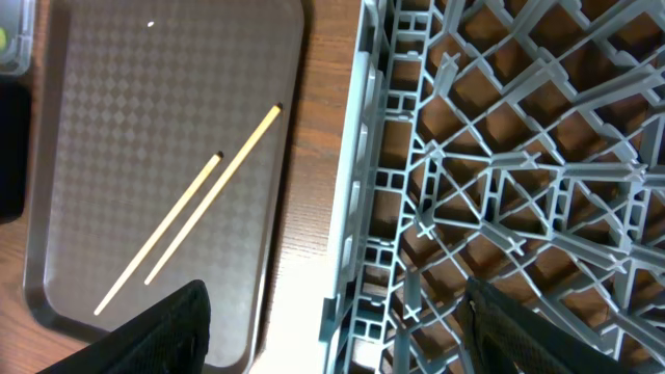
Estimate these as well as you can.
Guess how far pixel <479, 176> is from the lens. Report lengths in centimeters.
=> Approximately 27.1 cm.
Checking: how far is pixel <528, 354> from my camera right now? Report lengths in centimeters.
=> Approximately 6.2 cm.
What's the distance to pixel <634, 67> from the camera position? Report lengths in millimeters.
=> Approximately 243 mm.
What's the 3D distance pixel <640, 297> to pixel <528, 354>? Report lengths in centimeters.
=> Approximately 29.0 cm.
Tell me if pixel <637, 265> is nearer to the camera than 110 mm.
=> No.
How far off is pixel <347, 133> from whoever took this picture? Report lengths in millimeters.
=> Approximately 211 mm.
